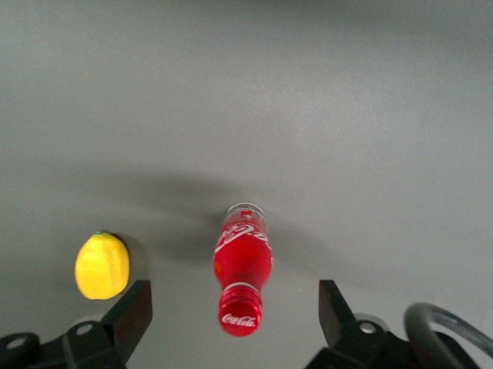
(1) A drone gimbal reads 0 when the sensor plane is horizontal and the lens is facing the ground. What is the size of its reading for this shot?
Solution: approx. 11°
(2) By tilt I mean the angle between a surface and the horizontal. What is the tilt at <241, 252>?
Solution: approx. 70°
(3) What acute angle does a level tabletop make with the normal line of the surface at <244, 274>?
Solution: approx. 1°
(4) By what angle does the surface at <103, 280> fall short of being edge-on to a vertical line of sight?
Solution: approx. 74°
